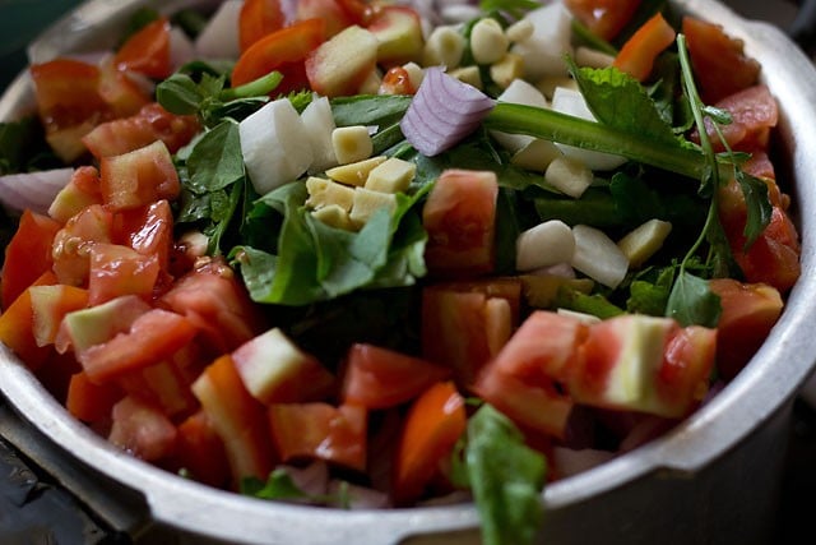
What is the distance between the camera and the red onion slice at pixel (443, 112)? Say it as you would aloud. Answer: Four hundred sixty-four millimetres.
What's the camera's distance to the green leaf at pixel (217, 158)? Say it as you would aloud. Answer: Four hundred eighty-six millimetres.
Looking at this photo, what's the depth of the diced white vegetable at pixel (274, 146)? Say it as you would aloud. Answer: Four hundred sixty-nine millimetres.
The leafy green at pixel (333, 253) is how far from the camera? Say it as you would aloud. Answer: Four hundred thirty-eight millimetres.
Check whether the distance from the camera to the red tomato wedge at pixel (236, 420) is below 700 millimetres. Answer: Yep.
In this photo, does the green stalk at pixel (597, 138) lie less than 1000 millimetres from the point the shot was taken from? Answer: Yep.
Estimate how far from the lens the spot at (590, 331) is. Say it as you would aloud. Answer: Four hundred twenty-two millimetres.
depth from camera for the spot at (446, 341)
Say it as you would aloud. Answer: Four hundred thirty-nine millimetres.
